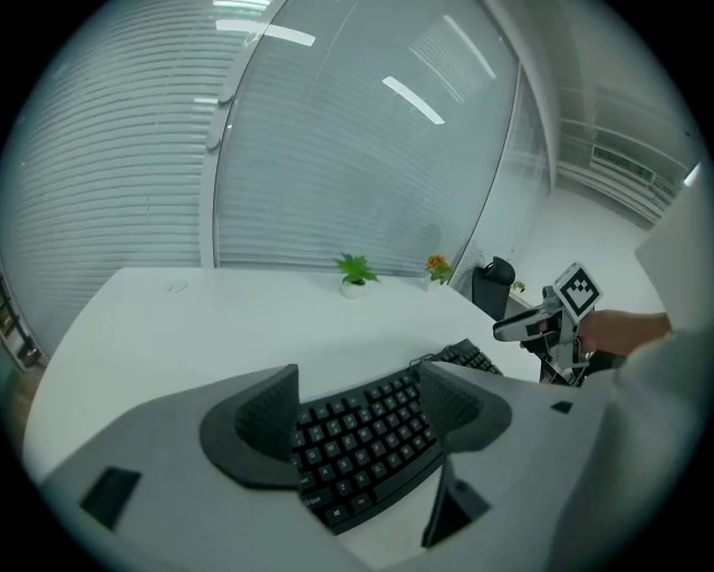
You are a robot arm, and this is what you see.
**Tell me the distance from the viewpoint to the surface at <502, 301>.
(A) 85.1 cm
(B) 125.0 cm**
(B)

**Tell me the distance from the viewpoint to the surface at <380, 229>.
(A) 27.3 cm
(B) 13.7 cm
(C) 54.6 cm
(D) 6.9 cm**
(C)

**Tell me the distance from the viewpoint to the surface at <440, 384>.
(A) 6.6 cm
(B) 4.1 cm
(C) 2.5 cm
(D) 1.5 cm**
(A)

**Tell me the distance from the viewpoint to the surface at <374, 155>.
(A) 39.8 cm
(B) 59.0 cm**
(A)

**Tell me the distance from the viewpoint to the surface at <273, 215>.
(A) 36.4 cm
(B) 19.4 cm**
(A)

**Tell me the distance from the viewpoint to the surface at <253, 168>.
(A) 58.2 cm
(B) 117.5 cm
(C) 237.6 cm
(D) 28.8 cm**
(D)

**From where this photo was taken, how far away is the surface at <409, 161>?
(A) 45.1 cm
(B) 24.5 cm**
(A)

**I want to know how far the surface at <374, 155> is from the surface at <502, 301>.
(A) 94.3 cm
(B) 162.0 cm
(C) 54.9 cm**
(B)

